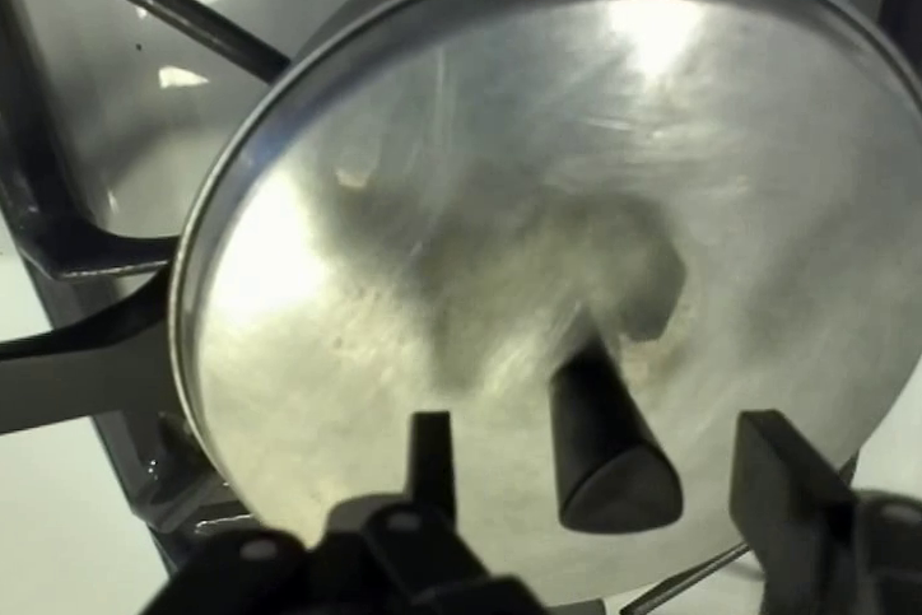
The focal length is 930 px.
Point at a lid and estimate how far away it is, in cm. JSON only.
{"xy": [601, 152], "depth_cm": 15.7}
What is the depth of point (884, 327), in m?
0.19
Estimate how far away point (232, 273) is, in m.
0.17
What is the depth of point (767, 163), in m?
0.16
